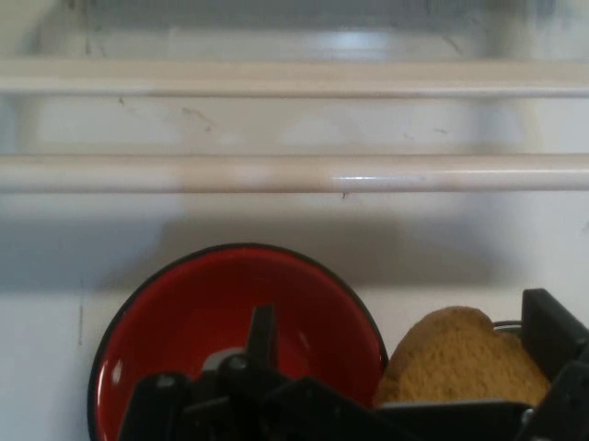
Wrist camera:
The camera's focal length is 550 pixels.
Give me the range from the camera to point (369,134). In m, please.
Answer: 0.424 m
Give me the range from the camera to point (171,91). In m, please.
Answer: 0.267 m
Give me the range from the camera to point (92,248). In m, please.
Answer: 0.378 m
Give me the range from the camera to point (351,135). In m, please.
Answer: 0.423 m
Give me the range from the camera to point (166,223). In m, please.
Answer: 0.388 m
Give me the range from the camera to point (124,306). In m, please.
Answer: 0.303 m
